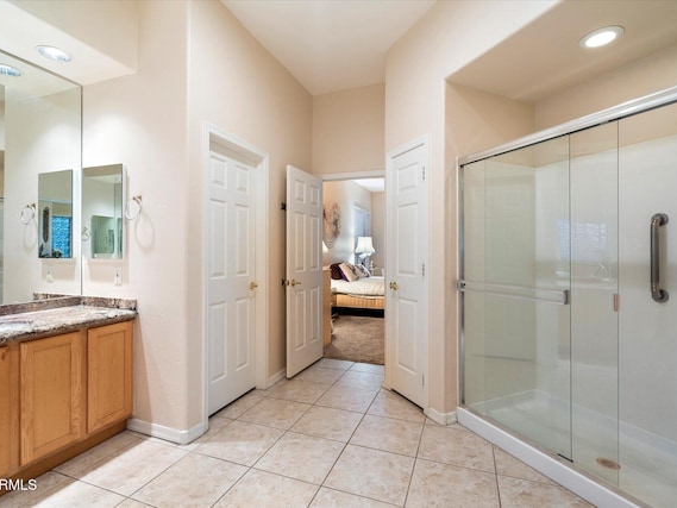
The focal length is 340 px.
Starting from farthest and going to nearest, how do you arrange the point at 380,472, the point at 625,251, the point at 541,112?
the point at 541,112 → the point at 625,251 → the point at 380,472

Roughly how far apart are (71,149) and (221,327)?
1.78m

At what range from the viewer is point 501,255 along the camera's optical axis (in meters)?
2.51

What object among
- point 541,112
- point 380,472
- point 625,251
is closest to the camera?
point 380,472

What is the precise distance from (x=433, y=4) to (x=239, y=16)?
150cm

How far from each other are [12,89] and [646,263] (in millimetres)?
4427

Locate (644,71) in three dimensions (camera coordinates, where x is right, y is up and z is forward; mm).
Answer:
(2017, 1201, 2257)

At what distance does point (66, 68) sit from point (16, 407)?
86.0 inches

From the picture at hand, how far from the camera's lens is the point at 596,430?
2071 mm

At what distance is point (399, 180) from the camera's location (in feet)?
9.65

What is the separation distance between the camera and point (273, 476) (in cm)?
187

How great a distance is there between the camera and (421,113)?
8.73ft

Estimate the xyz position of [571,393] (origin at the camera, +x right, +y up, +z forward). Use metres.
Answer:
(1.59, -0.95, 2.32)

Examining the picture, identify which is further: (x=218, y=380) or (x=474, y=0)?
(x=218, y=380)

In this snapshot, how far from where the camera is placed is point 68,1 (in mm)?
1970

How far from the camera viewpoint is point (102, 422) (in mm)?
2112

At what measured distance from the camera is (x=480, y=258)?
2548 mm

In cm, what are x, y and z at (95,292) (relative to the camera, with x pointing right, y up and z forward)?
(-180, -28, 246)

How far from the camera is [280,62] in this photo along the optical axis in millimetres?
3319

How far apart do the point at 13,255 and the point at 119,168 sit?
961 millimetres

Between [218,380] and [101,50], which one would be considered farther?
[218,380]

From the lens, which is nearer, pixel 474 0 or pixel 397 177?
pixel 474 0

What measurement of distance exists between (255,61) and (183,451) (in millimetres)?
3061
